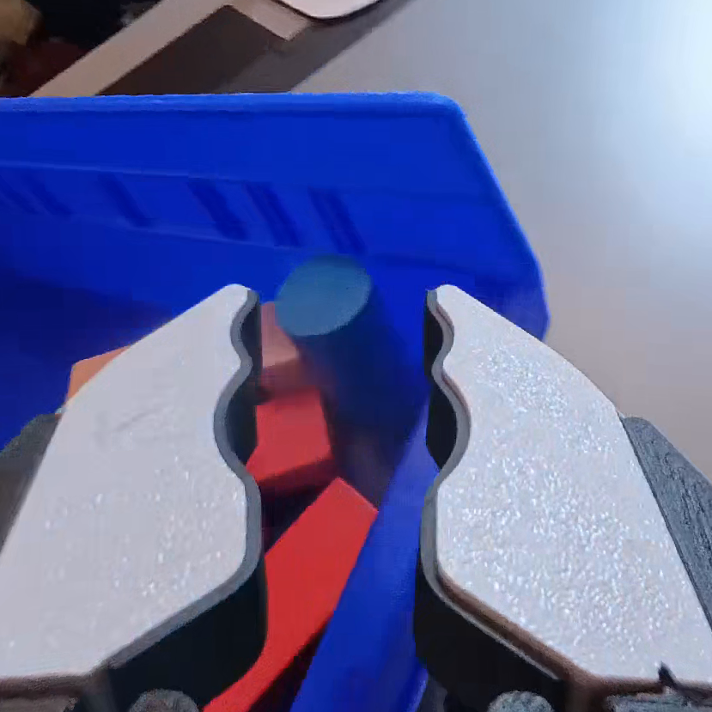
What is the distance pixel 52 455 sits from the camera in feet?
0.28

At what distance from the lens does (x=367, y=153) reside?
0.18 m

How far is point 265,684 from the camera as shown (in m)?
0.18

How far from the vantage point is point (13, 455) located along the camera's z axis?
0.283 feet

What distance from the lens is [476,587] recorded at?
7.2cm

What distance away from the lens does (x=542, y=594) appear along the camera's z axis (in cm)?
7.1

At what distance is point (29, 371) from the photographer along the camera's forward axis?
315 mm

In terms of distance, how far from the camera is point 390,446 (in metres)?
0.23

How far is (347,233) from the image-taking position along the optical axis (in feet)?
0.67
